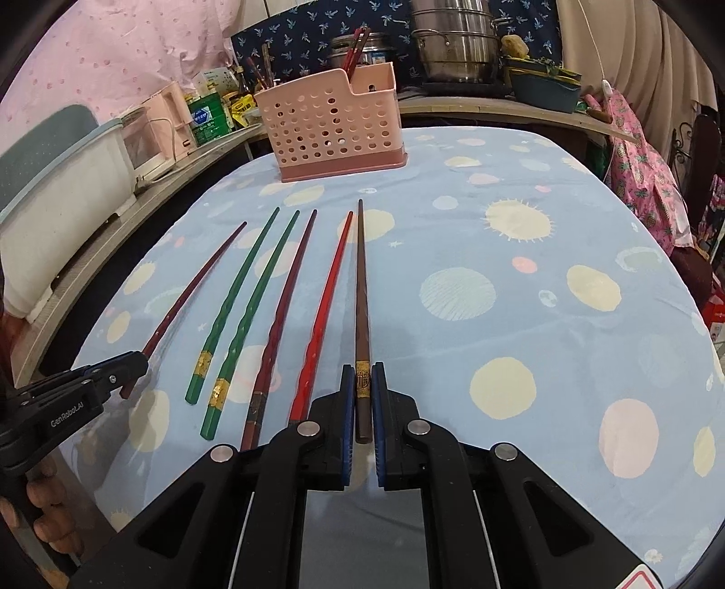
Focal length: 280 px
Input: how far away is the holder seen at 335,127 from the camera in this shot
[centimetres] Digits only.
Output: 30.3
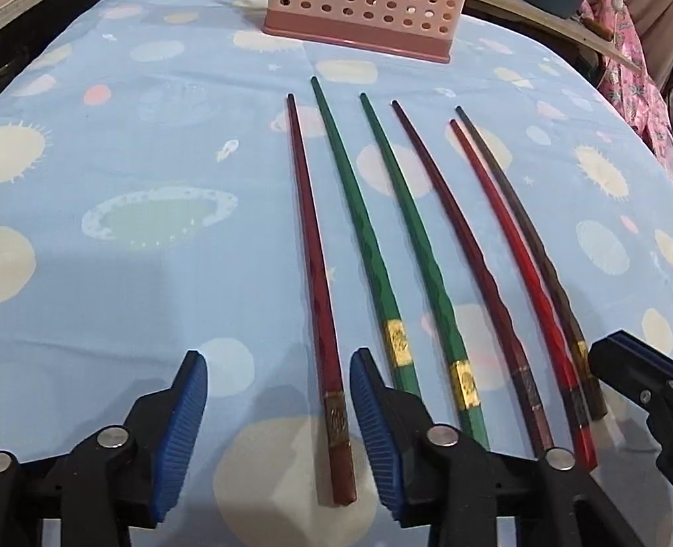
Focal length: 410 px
Input: how far away is the spot at pixel 5,150 from the camera in this shot
[centimetres] Digits only.
Output: 17.9
